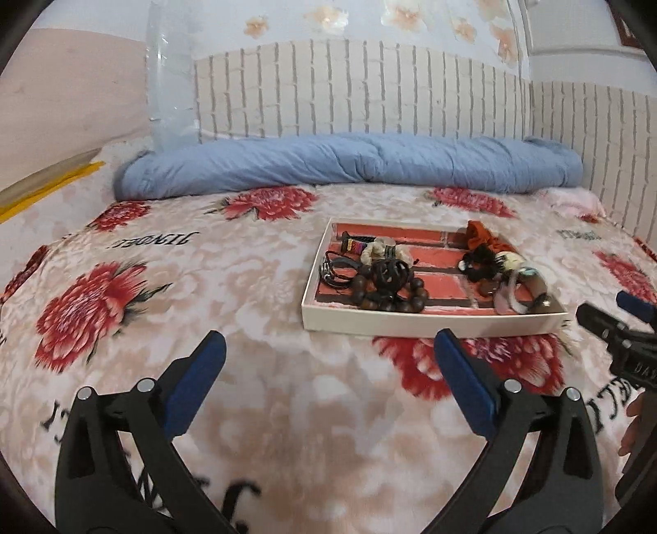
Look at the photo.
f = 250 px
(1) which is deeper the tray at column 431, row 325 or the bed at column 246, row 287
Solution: the bed
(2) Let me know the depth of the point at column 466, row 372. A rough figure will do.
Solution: 8 centimeters
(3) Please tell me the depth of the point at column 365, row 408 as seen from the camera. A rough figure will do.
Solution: 18 centimeters
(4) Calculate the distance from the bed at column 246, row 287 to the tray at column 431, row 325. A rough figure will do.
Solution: 23 centimeters
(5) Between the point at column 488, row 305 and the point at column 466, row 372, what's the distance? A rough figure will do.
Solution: 26 centimeters
